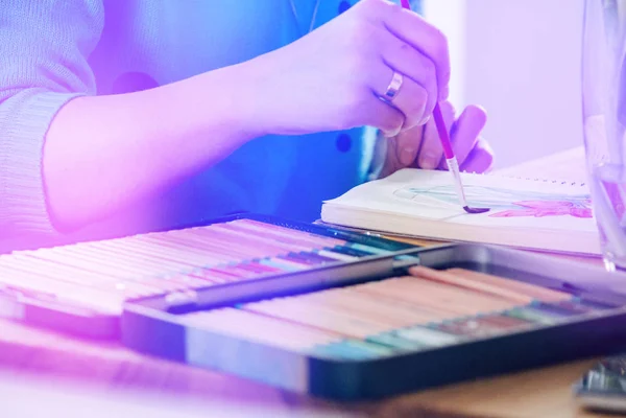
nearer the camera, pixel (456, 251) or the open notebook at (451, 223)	Pixel (456, 251).
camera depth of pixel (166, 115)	113.4 cm.
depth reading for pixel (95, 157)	113.0 cm.
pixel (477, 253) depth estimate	90.6 cm.
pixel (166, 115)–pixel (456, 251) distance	33.1 cm.
